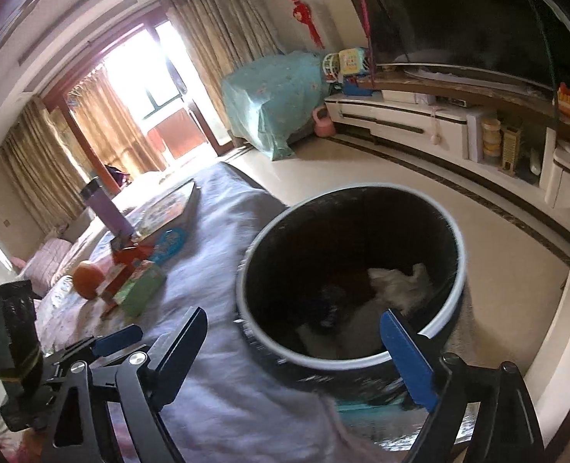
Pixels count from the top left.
[request] Am I right that pixel 286,237 is closer to the camera than pixel 225,99, or not? Return a boolean.
[reply] true
[request] Am I right that the purple bottle located at 107,210 is closer to the camera than the cloth-covered table located at 225,241, or not? Return a boolean.
[reply] false
[request] Am I right that pixel 186,341 is closer to the camera than the book located at 167,210, or not? Return a boolean.
[reply] true
[request] Am I right that pixel 302,97 is closer to the camera than pixel 410,302, or not? Return a boolean.
[reply] false
[request] Am I right that pixel 159,113 is closer to the camera than pixel 347,77, or not? Return a boolean.
[reply] false
[request] So how far is the purple bottle located at 107,210 from the book located at 167,210 in centimeters?
[reply] about 21.5 centimeters
[request] Quick check: how far is the cloth-covered table located at 225,241 from pixel 410,302 in centimeters?
[reply] about 23.3 centimeters
